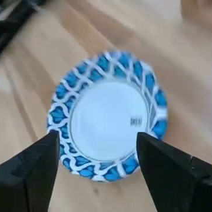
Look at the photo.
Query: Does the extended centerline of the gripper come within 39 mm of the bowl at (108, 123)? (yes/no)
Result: No.
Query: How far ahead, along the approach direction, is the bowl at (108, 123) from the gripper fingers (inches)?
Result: 6.0 in.
